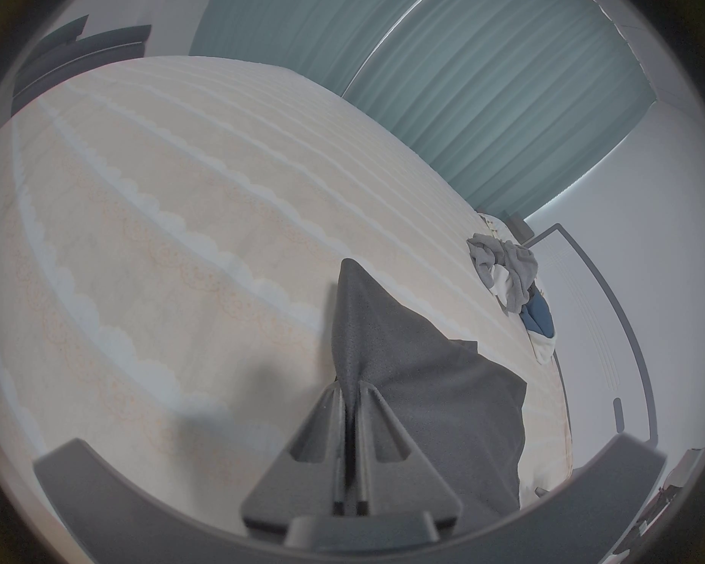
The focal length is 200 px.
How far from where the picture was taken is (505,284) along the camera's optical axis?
413 mm

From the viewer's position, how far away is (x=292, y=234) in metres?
0.155

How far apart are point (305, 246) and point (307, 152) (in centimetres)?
17.8

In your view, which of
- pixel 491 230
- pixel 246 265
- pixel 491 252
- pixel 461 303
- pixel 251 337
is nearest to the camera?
pixel 251 337

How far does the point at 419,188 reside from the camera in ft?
1.597

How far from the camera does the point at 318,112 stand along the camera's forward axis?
1.319ft

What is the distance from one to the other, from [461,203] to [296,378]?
3.643ft

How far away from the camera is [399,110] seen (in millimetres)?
1041

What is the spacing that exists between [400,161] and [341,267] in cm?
55.5

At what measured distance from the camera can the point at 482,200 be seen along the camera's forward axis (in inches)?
53.82

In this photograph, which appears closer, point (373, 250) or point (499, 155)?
point (373, 250)

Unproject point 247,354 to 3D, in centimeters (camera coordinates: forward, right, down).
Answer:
(9.3, -5.6, 3.9)

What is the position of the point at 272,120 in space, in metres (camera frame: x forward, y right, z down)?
(0.244, -0.125, -0.257)

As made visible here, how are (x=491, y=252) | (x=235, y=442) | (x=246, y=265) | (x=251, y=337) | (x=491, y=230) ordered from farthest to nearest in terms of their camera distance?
1. (x=491, y=230)
2. (x=491, y=252)
3. (x=246, y=265)
4. (x=251, y=337)
5. (x=235, y=442)

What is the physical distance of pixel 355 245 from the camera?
0.193 metres

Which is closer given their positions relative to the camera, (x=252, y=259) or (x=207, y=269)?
(x=207, y=269)

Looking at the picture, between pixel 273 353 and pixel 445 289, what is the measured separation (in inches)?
9.38

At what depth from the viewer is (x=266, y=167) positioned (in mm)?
180

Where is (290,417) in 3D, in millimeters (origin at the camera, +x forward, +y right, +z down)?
(87, -32, 71)

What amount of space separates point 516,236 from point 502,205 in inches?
11.71

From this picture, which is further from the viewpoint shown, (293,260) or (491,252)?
(491,252)

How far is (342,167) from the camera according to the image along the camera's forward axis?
0.277m

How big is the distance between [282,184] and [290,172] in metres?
0.030
